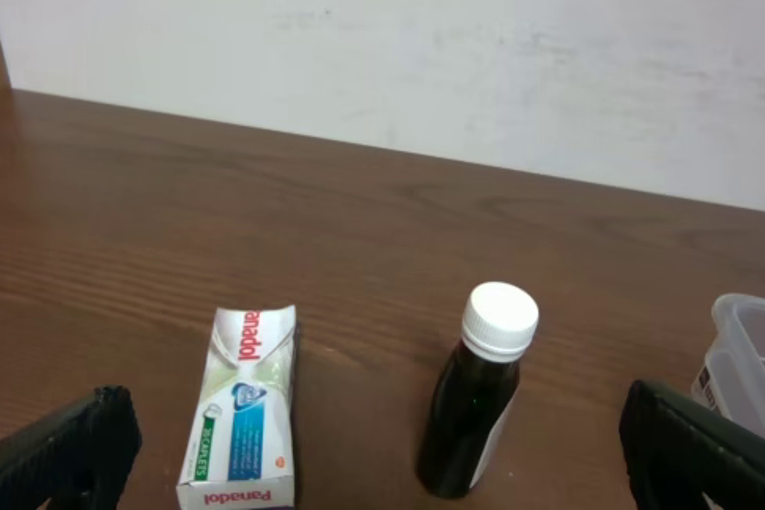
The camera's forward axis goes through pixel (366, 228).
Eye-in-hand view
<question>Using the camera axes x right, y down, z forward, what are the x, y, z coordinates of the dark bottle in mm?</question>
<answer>[47, 68, 220]</answer>
